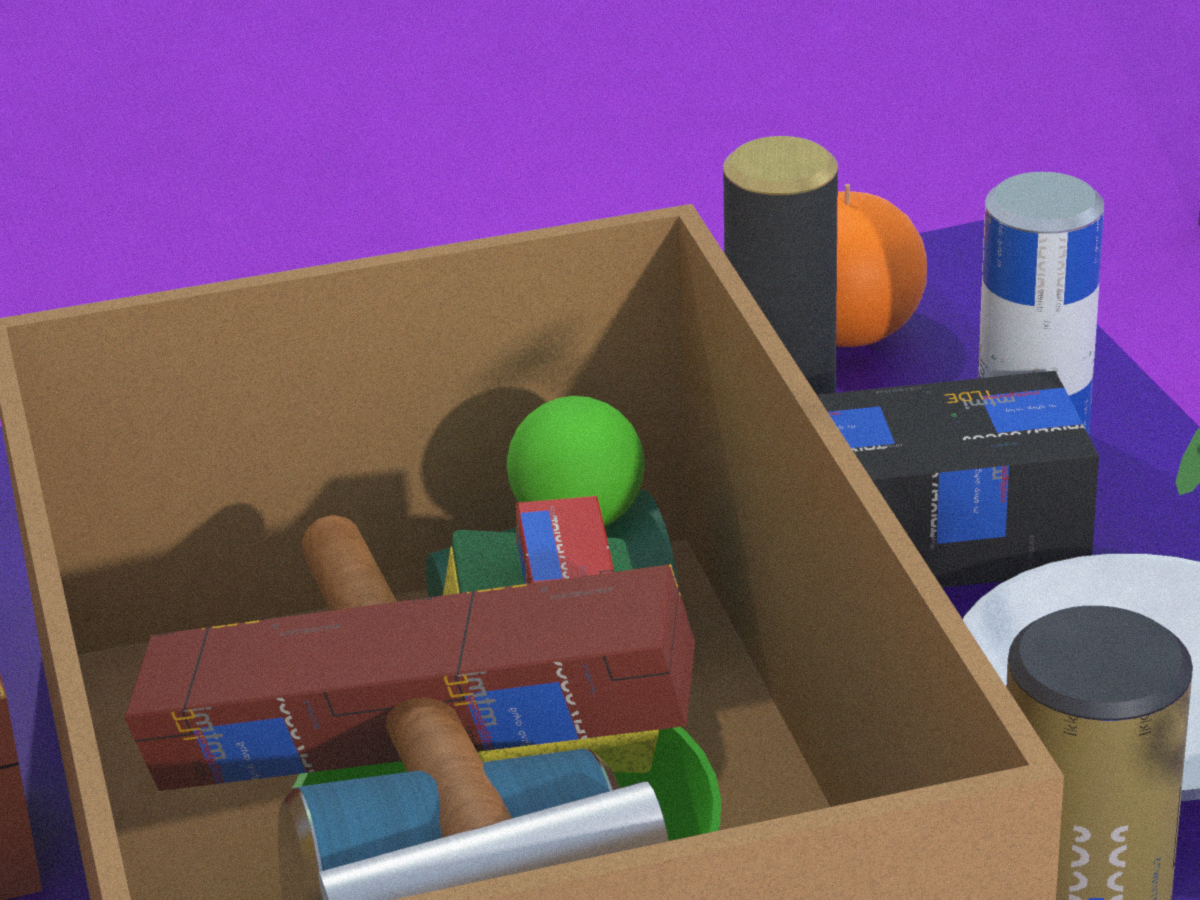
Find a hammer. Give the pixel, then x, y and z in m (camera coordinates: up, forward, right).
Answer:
(461, 775), at (-0.108, 0.986, -0.046)

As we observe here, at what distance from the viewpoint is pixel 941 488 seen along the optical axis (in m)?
1.279

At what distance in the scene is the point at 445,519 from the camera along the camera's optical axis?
4.268 ft

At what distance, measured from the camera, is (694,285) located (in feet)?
4.092

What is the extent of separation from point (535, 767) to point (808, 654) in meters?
0.206

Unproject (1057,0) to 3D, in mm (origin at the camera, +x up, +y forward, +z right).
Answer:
(514, 3382, 523)

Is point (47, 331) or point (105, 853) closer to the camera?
point (105, 853)

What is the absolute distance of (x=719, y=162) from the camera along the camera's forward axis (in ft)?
10.104

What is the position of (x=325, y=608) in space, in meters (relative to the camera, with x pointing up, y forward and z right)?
(-0.070, 1.308, -0.121)

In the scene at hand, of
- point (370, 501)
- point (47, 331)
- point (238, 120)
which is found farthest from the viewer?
point (238, 120)

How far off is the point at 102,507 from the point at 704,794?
30.3cm

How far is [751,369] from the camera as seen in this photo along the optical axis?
1.182m

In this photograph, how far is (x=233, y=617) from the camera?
1.298 m

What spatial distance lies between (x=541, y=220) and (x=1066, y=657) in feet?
6.433

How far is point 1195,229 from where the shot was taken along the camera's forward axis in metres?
2.926

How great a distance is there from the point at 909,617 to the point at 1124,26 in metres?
2.393

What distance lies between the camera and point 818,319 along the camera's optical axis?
1.392 m

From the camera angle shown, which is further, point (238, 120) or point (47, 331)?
point (238, 120)
